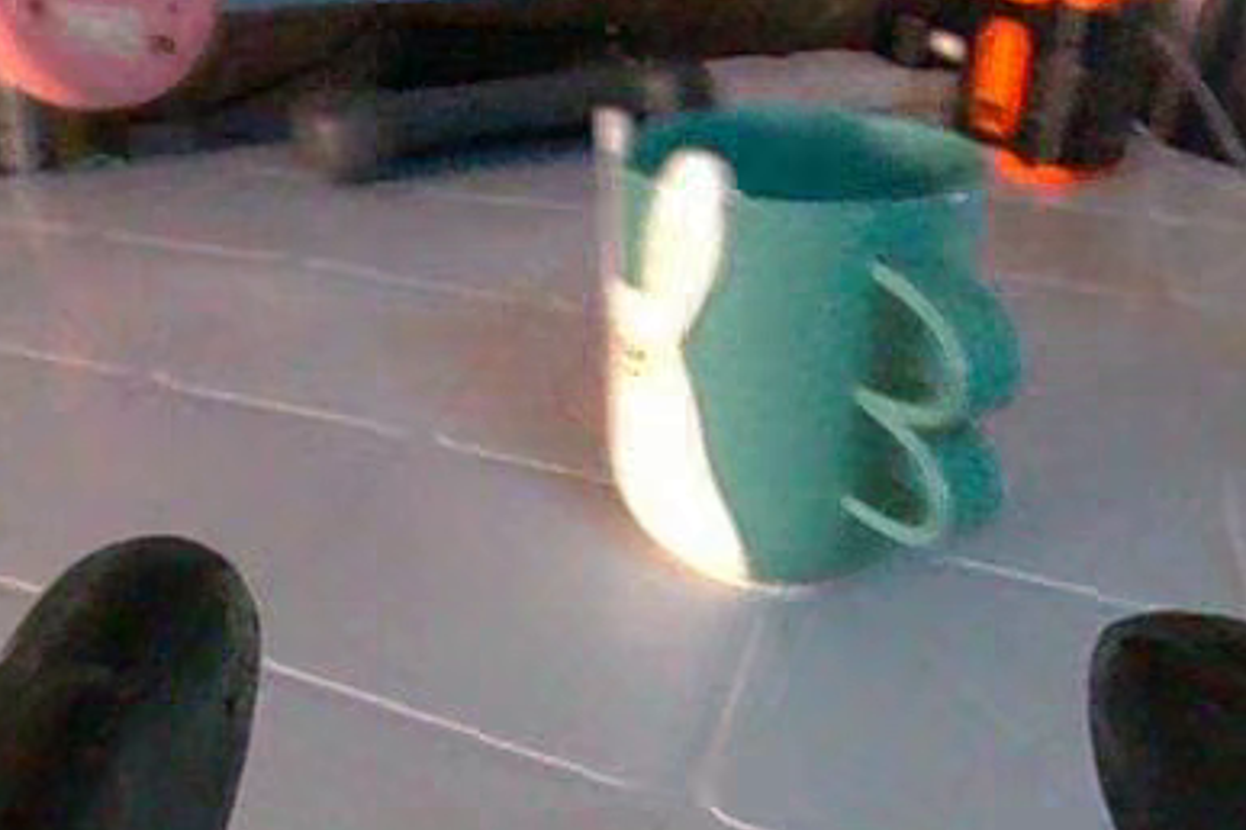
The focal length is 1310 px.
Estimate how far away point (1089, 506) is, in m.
0.33
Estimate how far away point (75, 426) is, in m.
0.38
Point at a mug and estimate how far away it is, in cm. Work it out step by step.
Location: (816, 349)
Edge pixels: (611, 351), (1017, 340)
Apparent size = √((1017 - 611)² + (351 - 340)²) = 406 px
Real size ≈ 8.6 cm
Distance = focal length × real size / apparent size = 1310 × 8.6 / 406 = 27.7 cm
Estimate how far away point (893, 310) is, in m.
0.25
